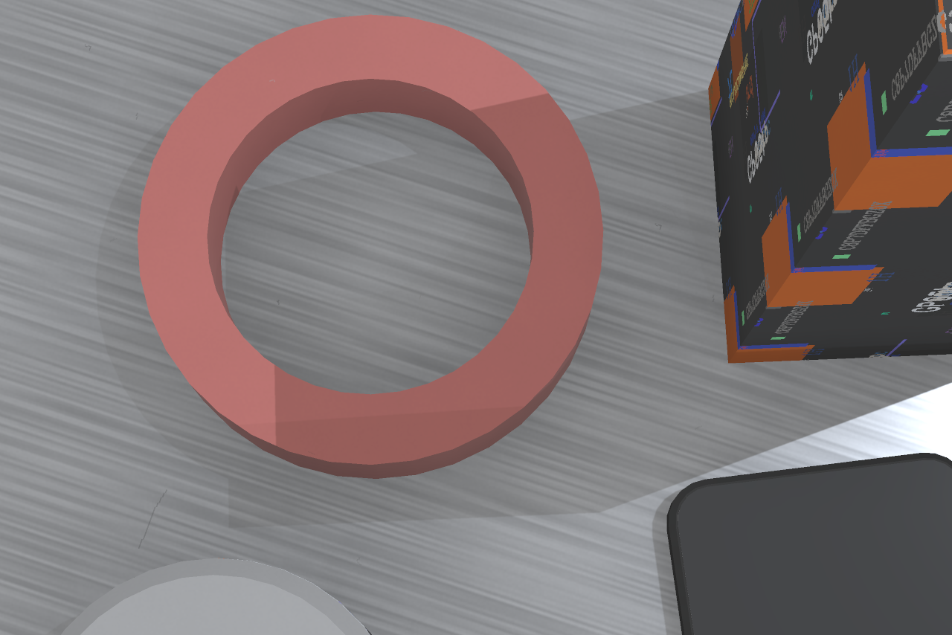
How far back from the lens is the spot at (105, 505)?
Seen from the camera, the spot at (105, 505) lies at a depth of 44.1 cm.
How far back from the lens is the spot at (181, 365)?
Seen from the camera, the spot at (181, 365) lies at a depth of 42.4 cm.
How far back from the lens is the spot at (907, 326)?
Seen from the camera, the spot at (907, 326) lies at a depth of 41.4 cm.
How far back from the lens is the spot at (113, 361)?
Seen from the camera, the spot at (113, 361) lies at a depth of 44.8 cm.
